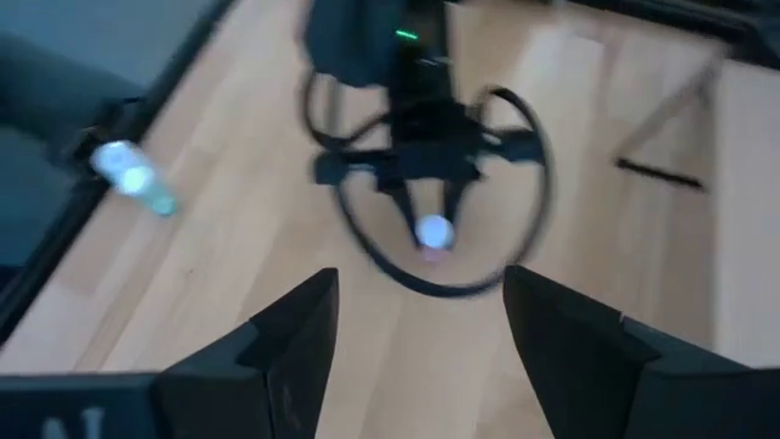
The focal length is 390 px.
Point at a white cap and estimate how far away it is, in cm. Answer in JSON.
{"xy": [434, 232], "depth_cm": 32.9}
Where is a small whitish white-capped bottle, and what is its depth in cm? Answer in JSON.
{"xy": [123, 165], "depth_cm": 35.9}
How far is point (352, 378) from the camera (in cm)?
34.9
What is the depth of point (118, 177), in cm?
36.2
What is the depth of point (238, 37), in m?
0.494
